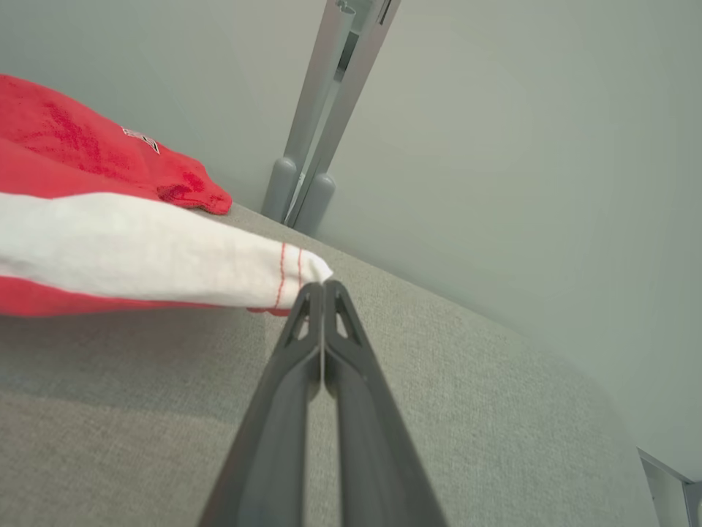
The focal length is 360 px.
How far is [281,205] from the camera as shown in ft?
2.153

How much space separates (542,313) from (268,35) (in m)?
0.651

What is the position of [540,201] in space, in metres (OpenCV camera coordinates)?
(0.275, -0.090, 0.554)

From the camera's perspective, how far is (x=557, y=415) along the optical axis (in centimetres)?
32.4

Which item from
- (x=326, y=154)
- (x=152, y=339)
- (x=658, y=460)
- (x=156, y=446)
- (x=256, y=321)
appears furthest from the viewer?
(x=658, y=460)

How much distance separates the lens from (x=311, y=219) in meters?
0.675

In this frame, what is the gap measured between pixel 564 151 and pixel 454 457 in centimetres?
42.8

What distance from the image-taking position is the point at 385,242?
67.2 cm

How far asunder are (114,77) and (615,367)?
105.8cm

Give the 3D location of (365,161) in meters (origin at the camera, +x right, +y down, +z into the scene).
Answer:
(0.023, -0.160, 0.568)

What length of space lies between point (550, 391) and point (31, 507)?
0.377 m

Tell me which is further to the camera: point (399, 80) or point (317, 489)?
point (399, 80)

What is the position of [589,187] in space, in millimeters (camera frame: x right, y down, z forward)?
(325, -104, 525)

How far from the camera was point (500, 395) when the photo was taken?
12.08 inches

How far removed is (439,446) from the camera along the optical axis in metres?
0.250

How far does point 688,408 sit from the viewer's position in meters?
0.783

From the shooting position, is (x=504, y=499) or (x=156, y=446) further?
(x=504, y=499)

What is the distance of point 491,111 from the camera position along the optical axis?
1.584ft

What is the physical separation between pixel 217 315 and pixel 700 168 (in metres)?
0.599

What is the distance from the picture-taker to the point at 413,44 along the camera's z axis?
17.50 inches

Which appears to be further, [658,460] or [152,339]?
[658,460]

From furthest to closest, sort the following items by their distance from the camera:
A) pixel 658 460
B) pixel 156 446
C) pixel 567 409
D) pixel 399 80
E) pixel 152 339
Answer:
1. pixel 658 460
2. pixel 399 80
3. pixel 567 409
4. pixel 152 339
5. pixel 156 446

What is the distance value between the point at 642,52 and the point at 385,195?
0.346 meters
